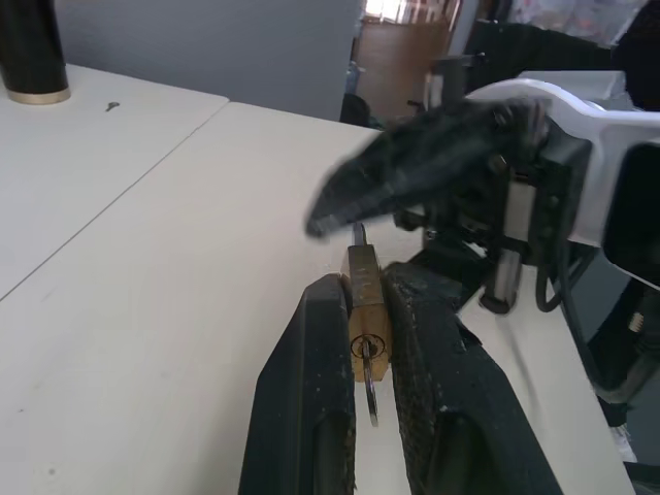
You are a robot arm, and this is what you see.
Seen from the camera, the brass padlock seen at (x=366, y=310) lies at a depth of 91 millimeters.
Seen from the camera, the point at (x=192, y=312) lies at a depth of 263 millimeters.
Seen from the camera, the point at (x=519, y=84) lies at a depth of 133 millimeters.
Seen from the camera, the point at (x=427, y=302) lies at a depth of 75 millimeters.
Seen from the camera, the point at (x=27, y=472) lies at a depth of 179 millimeters.
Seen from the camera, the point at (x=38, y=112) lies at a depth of 451 millimeters.
